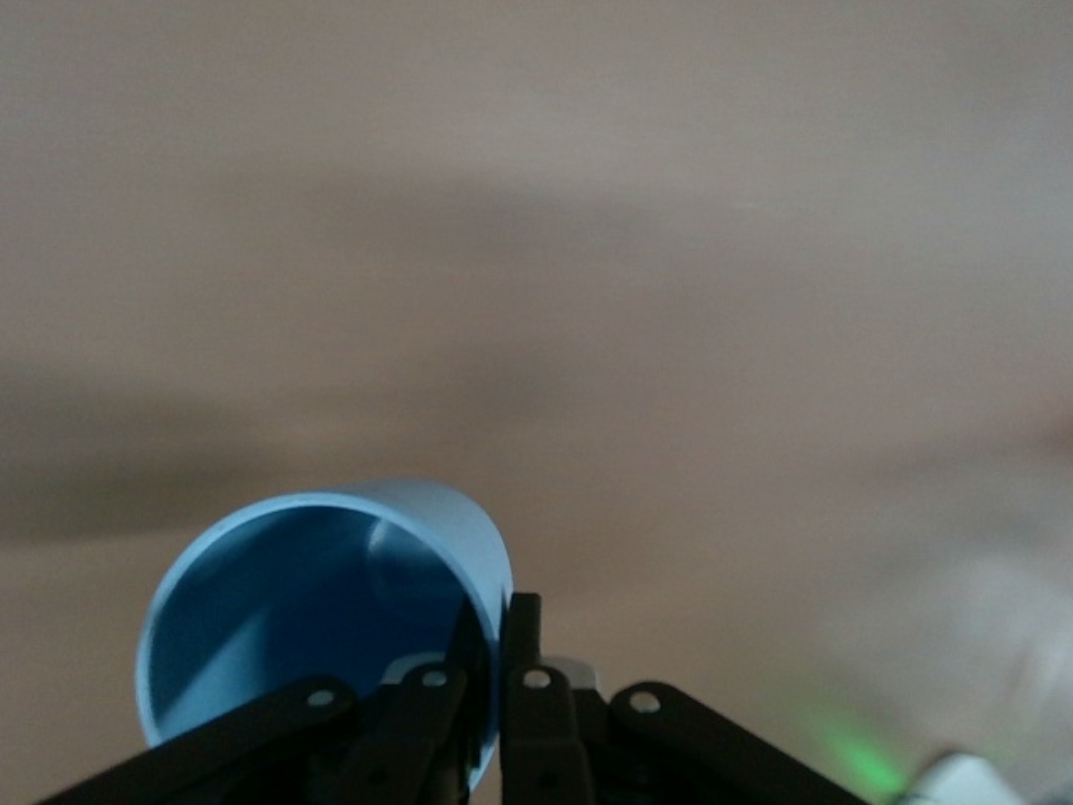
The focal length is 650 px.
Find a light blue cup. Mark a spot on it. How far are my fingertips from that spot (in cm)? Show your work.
Where the fingertips would meet: pixel (500, 655), depth ~ 16.4 cm
Light blue cup: pixel (341, 582), depth ~ 20.6 cm
Ahead = object depth - fingertip depth = 20.6 - 16.4 = 4.2 cm
Right of the fingertips ~ -5.3 cm
Down from the fingertips ~ -0.7 cm
Straight-line distance = sqrt(ahead**2 + right**2 + down**2) = sqrt(4.2**2 + (-5.3)**2 + (-0.7)**2) = 6.8 cm
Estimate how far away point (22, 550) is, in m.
0.289
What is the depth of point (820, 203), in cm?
43.9
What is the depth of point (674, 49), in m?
0.351
